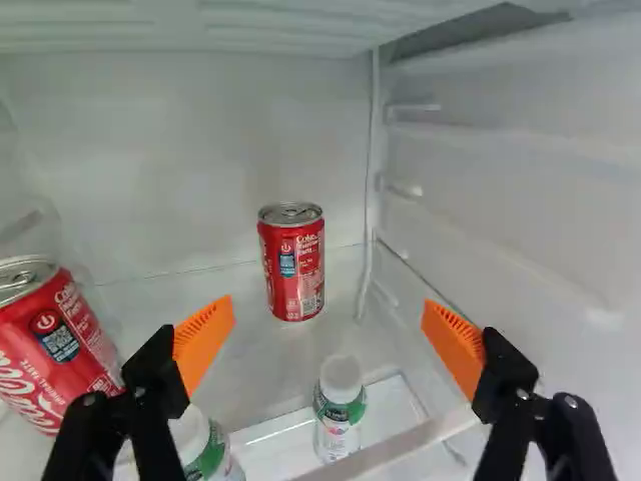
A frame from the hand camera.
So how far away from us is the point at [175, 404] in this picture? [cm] Approx. 11.3 cm.
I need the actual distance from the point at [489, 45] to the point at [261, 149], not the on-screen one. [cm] Approx. 23.1 cm.
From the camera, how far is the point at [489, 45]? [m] Approx. 0.169 m.
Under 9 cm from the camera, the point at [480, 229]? No.
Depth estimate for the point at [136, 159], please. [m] Approx. 0.249 m.
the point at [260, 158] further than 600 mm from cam No.
